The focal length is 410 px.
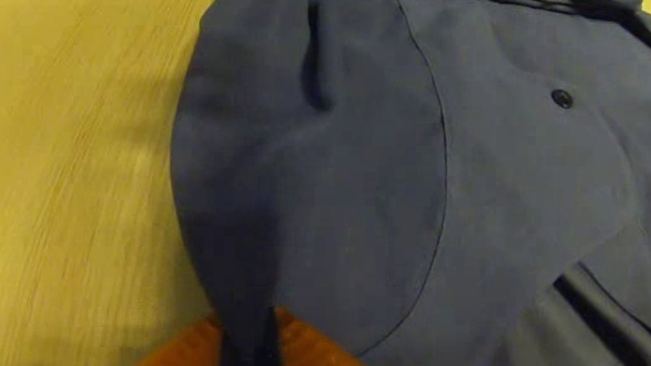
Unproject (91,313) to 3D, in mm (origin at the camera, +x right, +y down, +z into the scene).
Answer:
(-93, 65, 138)

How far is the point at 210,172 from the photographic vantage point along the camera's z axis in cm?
15.7

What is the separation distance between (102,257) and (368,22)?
0.208 meters

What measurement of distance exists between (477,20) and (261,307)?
0.242 m

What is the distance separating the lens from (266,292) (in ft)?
0.460

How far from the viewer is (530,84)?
0.216 metres

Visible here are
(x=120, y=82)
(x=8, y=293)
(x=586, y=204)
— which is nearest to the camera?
(x=8, y=293)

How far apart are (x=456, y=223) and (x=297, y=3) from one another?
16.1 centimetres

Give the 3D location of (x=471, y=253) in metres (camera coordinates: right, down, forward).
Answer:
(0.062, 0.034, 0.160)

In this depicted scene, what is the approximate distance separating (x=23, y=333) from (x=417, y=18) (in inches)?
11.68

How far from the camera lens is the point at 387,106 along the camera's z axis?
0.195 metres

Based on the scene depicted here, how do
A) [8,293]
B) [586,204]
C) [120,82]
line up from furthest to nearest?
[120,82] → [586,204] → [8,293]

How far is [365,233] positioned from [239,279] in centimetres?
5.4

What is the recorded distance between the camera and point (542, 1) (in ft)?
0.877

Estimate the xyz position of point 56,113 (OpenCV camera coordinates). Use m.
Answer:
(-0.154, -0.043, 0.191)

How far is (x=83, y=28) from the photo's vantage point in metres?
0.232

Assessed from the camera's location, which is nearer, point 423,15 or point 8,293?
point 8,293

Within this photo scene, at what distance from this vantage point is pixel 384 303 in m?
0.147

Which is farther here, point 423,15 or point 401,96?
point 423,15

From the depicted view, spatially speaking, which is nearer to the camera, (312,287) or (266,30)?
(312,287)

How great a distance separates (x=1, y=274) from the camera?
138 millimetres

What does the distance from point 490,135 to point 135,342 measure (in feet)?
0.633

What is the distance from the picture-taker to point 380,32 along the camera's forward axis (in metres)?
0.226
